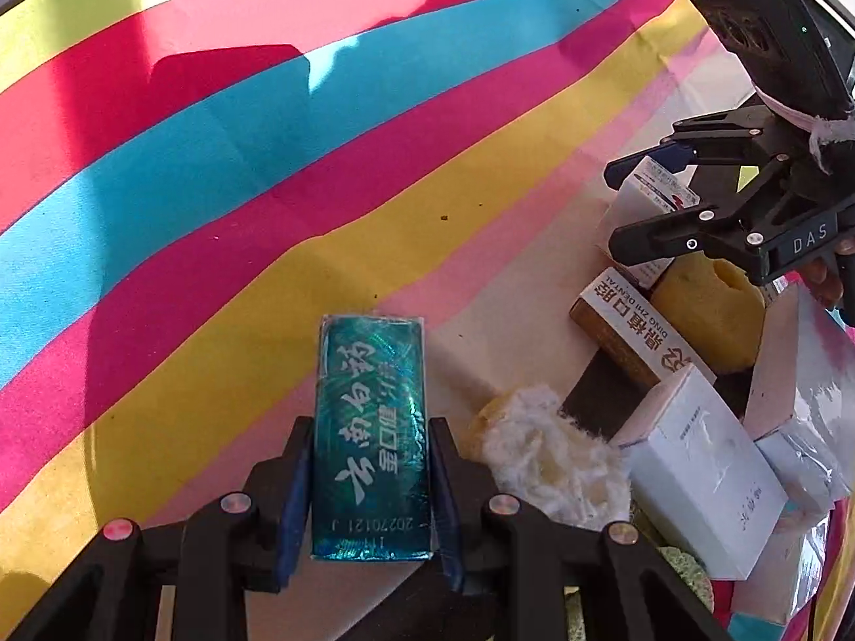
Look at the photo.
(1) Does the glossy teal box seen at (371, 511) surpass 10 millimetres in width? (yes/no)
Solution: yes
(2) farther from camera: the white box seen at (652, 191) or the glossy teal box seen at (371, 511)?
Solution: the white box
(3) Looking at this photo, what's the depth of the yellow sponge? Roughly is fine. Don't use digits.
Solution: one hundred forty-three millimetres
(4) Between the glossy teal box seen at (371, 511) and the white box seen at (652, 191), what's the distance? Roughly is fine. Don't use digits.
Solution: one hundred seventy-three millimetres
